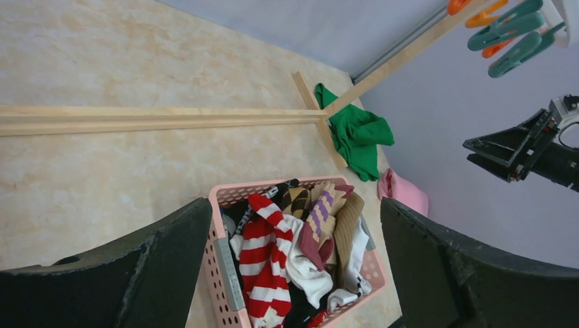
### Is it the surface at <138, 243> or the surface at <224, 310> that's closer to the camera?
The surface at <138, 243>.

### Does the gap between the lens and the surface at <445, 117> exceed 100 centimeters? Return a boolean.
False

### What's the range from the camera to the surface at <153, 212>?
38.2 centimeters.

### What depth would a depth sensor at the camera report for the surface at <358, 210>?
49.8 centimeters.

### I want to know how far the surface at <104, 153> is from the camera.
37.4 centimeters.

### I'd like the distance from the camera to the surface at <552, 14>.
24.3 centimeters.

